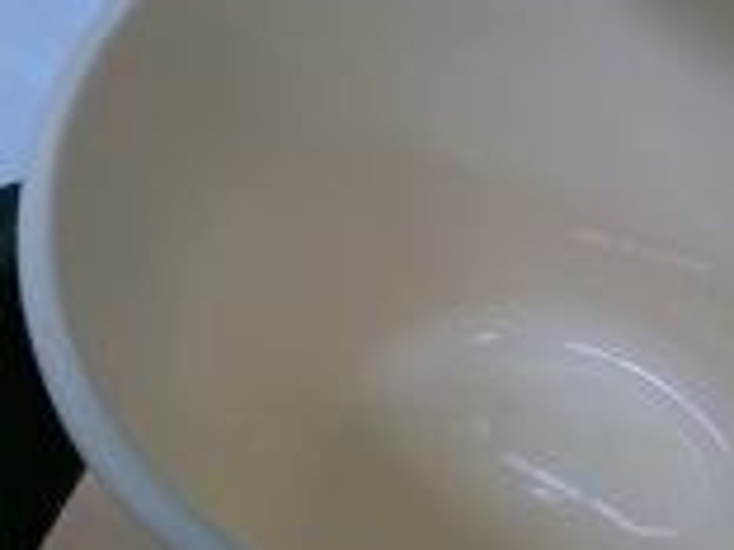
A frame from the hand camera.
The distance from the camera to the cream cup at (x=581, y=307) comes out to 14.5 cm.
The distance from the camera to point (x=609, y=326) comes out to 14.4 cm.
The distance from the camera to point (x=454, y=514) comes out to 13.2 cm.
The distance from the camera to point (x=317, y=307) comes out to 12.8 cm.
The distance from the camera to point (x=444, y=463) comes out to 13.7 cm.
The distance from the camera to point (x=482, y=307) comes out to 14.7 cm.
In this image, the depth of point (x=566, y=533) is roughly 12.8 cm.
